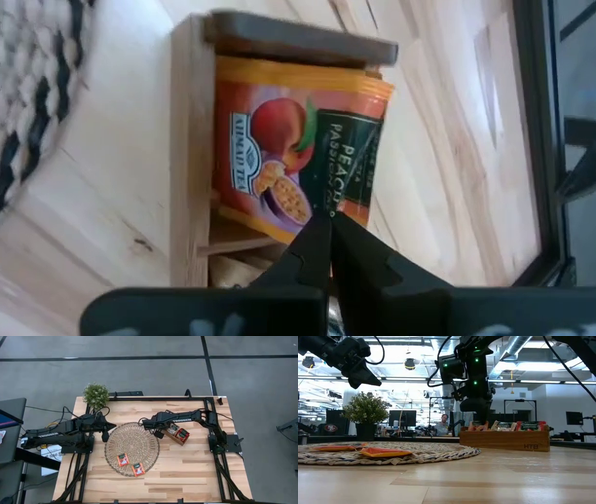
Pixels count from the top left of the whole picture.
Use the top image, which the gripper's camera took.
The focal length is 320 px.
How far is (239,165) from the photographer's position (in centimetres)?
12.2

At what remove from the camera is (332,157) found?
108mm

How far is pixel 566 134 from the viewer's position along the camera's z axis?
13.22 inches

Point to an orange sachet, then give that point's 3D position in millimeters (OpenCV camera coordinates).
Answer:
(279, 151), at (-7, -6, 114)

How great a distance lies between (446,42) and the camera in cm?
21.6

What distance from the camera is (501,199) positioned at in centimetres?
30.4

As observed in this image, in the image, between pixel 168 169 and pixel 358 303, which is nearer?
pixel 358 303

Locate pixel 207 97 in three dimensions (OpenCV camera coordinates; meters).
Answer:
(-0.030, -0.024, 0.105)

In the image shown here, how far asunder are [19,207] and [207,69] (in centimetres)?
9.8

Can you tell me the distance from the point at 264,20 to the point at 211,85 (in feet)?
0.089

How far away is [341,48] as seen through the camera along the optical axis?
10.7cm

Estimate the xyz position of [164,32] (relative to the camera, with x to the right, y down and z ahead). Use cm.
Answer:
(-5.7, -5.8, 13.6)

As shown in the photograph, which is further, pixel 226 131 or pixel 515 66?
pixel 515 66

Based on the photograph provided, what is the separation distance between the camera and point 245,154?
0.120 meters

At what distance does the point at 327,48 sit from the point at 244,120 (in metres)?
0.039

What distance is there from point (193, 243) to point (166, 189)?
0.154ft

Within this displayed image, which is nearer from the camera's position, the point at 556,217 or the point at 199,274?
the point at 199,274

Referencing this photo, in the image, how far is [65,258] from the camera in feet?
0.458
